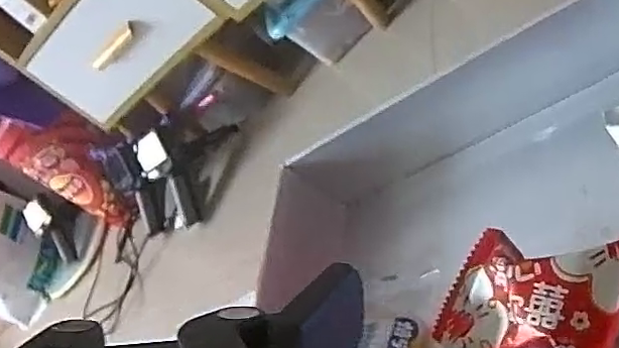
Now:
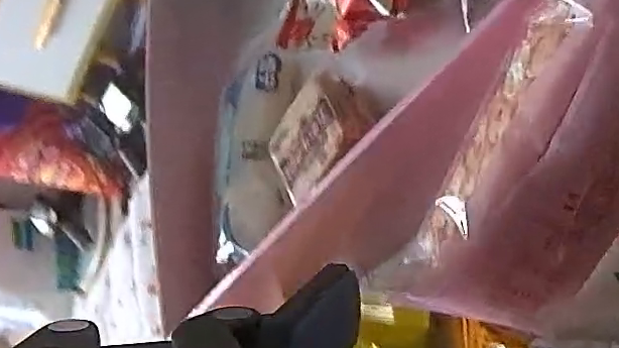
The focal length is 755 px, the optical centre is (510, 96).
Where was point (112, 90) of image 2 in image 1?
[151, 136]
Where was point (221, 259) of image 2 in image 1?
out of view
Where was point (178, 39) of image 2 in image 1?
[292, 237]
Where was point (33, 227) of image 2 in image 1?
[24, 219]
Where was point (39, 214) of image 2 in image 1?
[35, 210]
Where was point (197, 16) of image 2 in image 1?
[315, 215]
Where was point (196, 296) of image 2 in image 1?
out of view
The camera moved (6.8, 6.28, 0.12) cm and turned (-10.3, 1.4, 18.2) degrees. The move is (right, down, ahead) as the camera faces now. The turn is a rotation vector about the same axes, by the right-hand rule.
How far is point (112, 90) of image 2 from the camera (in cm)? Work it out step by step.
In image 1: (151, 136)
Lens distortion: too large to triangulate
Depth by eye ≈ 118.5 cm
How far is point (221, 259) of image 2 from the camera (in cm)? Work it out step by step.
In image 1: out of view, so can't triangulate
Depth by eye ≈ 25.8 cm
